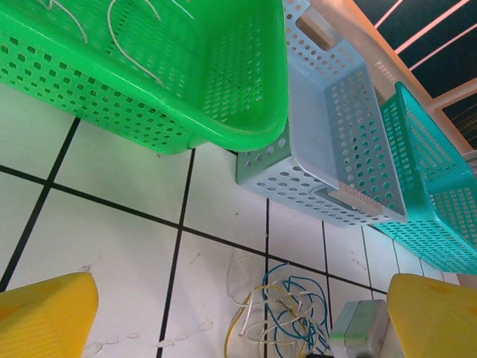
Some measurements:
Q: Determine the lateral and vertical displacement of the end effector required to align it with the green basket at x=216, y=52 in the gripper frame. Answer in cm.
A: Left by 2.6 centimeters; up by 5.5 centimeters.
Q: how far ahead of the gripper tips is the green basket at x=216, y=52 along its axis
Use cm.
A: Around 28.4 centimeters.
